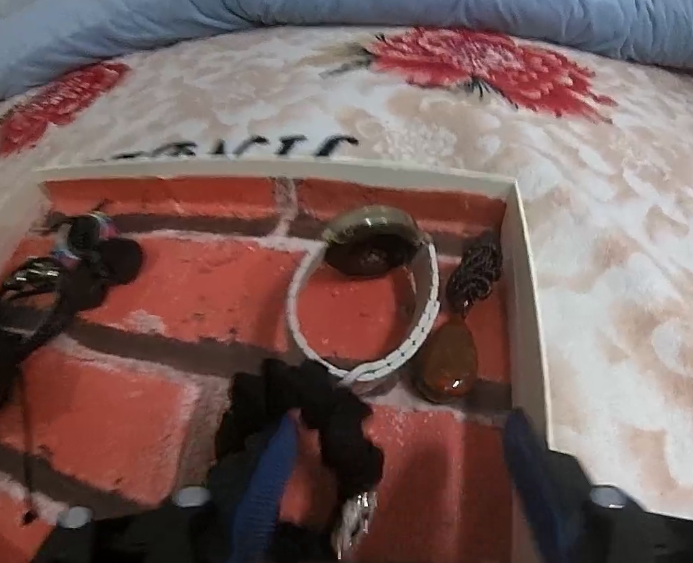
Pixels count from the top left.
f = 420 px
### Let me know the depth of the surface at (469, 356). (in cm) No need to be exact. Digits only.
16

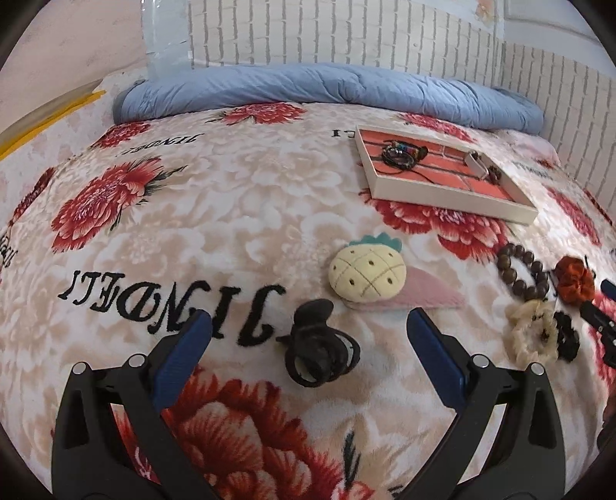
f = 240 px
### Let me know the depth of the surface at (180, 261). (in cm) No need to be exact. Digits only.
21

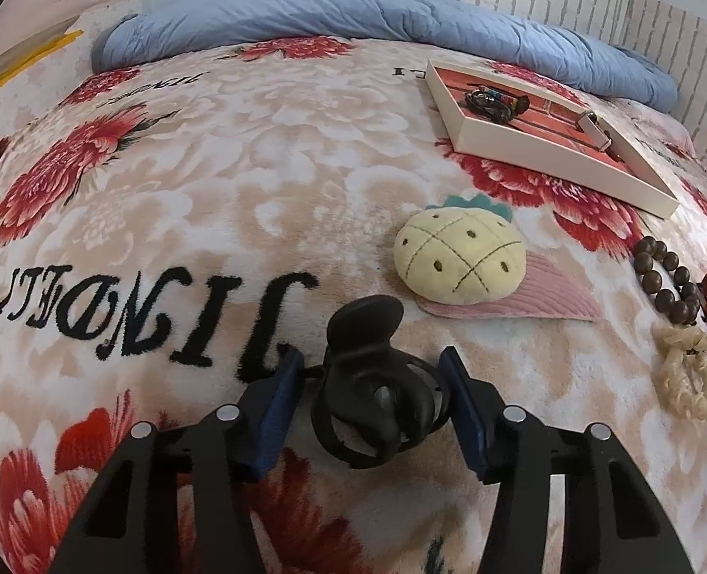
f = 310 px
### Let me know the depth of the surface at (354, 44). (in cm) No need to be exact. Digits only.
53

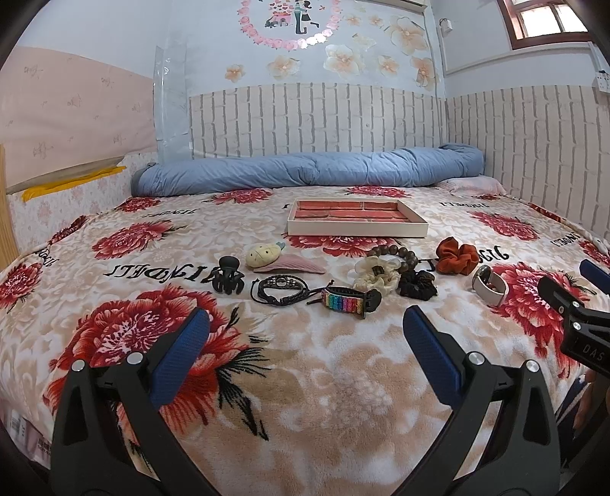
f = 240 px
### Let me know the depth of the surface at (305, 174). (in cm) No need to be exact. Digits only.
107

